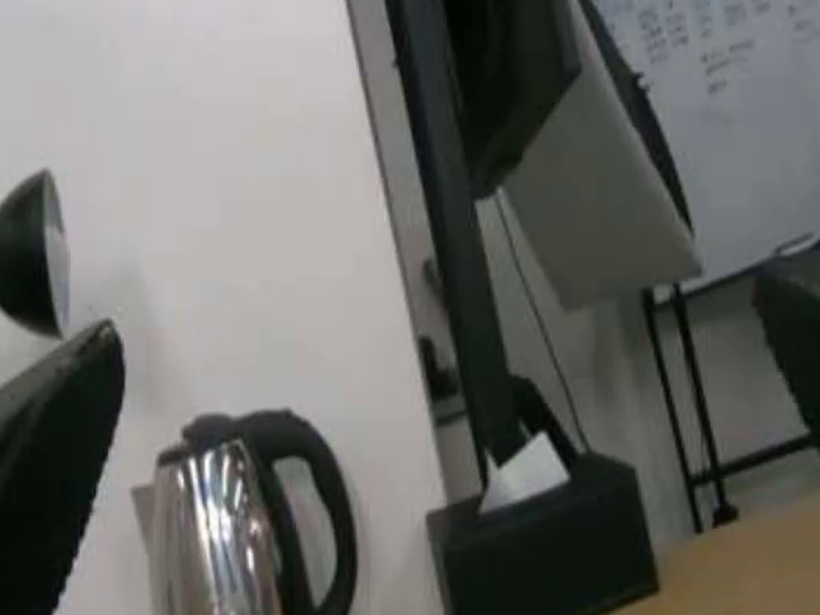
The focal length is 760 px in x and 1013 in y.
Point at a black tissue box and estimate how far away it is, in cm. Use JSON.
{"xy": [536, 567], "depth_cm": 72.4}
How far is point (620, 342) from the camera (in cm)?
311.2
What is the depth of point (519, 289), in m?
3.185
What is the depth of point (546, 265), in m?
2.147
